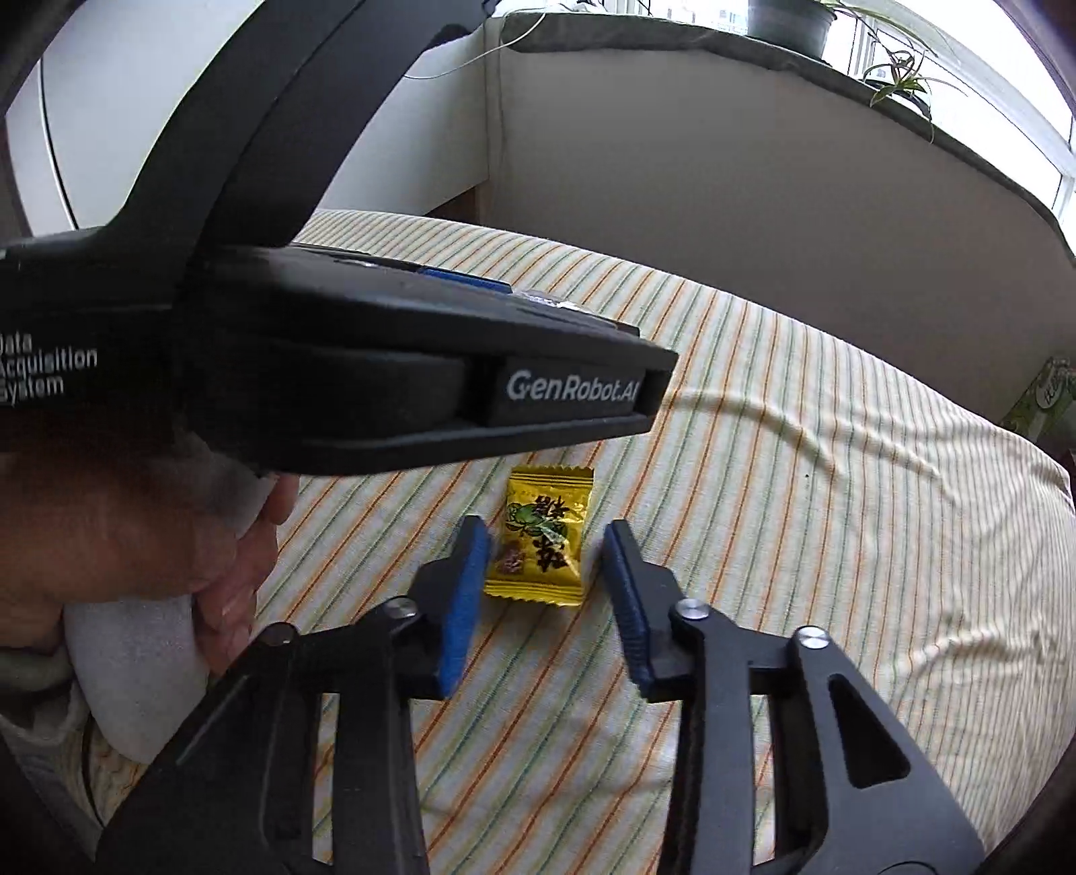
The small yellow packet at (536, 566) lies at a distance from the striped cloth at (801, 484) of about 10.4 cm.
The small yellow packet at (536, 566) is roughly 2.3 cm across.
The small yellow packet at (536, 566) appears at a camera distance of 11.1 cm.
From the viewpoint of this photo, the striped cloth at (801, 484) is 13.4 cm away.
